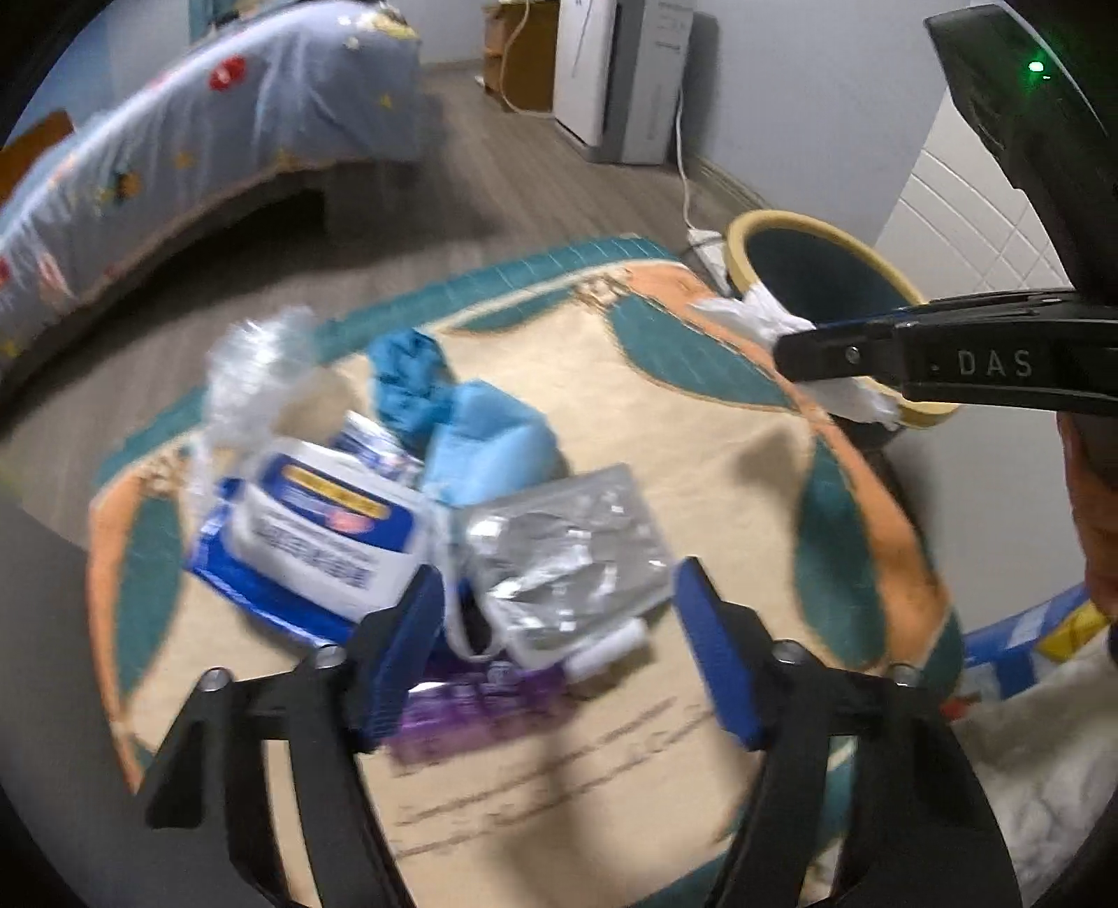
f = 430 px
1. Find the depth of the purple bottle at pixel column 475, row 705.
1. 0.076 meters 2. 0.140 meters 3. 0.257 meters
2.
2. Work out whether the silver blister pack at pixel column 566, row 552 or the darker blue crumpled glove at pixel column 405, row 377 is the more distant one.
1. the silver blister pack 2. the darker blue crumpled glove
2.
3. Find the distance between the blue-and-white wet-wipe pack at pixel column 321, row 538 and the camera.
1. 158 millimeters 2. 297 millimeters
1.
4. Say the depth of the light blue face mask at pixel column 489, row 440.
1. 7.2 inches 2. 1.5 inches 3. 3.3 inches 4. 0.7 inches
1.
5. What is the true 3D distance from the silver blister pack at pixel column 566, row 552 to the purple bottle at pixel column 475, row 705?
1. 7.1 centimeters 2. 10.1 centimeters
1.
